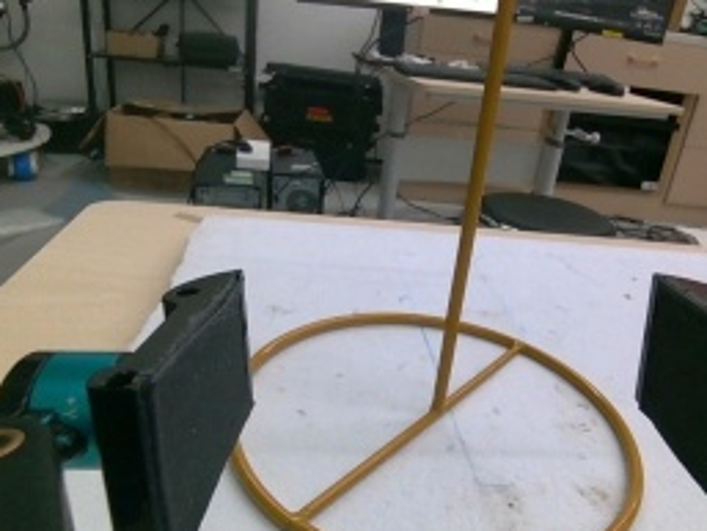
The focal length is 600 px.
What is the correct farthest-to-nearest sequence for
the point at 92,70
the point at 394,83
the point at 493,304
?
1. the point at 92,70
2. the point at 394,83
3. the point at 493,304

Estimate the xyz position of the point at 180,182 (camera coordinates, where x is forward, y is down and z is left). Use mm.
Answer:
(2482, -336, 703)

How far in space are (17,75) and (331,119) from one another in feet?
5.01

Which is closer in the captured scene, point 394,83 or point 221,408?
point 221,408

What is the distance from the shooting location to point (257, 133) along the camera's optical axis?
2.49 meters

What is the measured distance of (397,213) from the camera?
2334 millimetres

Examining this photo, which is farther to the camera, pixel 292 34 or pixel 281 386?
pixel 292 34

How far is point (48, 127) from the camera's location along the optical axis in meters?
2.68

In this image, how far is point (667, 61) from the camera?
2.62 meters

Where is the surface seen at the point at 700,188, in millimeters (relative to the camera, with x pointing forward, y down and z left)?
(2842, -381, -1709)

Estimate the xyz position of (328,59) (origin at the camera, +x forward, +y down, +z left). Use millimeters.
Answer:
(3001, -1027, 118)

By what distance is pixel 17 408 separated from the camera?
0.07 metres

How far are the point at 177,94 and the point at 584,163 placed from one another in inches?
79.49

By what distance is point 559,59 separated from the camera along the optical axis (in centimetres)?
215.9

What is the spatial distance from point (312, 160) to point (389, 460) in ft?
5.62

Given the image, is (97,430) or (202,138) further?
(202,138)

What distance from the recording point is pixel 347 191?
2.69 meters

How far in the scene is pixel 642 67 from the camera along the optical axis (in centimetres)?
262.3

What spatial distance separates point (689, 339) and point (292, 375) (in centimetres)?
19.6

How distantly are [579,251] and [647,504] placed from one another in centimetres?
27.7

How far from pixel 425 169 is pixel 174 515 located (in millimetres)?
2483

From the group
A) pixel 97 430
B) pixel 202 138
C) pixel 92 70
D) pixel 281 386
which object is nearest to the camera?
pixel 97 430

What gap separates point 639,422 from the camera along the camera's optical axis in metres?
0.25
